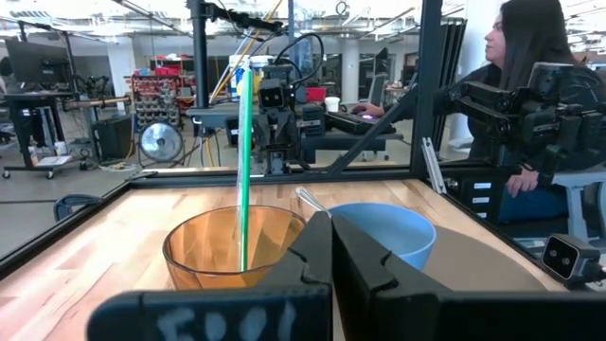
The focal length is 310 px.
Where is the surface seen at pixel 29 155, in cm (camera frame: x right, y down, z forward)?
(-280.0, -17.7, 307.6)

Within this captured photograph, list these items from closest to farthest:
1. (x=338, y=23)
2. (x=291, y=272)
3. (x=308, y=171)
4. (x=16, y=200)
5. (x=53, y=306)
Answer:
(x=291, y=272)
(x=53, y=306)
(x=308, y=171)
(x=16, y=200)
(x=338, y=23)

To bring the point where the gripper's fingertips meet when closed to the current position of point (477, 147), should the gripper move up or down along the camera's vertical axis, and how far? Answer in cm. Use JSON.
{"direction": "up", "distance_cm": 8.7}

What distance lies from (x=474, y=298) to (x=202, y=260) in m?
0.191

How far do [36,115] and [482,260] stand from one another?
13.511 ft

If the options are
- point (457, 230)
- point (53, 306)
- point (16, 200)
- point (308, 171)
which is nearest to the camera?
point (53, 306)

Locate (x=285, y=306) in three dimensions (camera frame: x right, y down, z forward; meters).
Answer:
(-0.002, 0.015, 0.036)

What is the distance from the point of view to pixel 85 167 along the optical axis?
3340 millimetres

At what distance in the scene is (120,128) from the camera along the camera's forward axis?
11.910 feet

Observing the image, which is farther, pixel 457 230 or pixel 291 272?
pixel 457 230

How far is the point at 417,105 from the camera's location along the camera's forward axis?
734 millimetres

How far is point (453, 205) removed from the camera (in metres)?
0.510

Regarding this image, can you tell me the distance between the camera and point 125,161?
3496 mm

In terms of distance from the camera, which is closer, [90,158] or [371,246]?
[371,246]

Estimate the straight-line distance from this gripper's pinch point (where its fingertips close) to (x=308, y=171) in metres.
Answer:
0.554

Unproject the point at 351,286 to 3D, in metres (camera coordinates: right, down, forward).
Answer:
(0.011, 0.028, 0.076)

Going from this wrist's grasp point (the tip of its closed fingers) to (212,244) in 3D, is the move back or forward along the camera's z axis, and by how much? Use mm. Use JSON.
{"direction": "forward", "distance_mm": 99}

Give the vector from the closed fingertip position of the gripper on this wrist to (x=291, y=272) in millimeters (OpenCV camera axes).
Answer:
(-13, 2, -45)

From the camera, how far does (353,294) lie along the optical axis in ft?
0.245

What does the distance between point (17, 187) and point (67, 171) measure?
43.0 cm

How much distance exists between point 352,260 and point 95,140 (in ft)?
13.897

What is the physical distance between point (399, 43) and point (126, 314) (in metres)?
3.821

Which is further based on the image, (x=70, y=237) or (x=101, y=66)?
(x=101, y=66)

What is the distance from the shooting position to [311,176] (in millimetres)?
638

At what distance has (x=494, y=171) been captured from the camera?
2.544 feet

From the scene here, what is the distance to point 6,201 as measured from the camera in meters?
2.612

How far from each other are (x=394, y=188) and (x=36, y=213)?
2927 mm
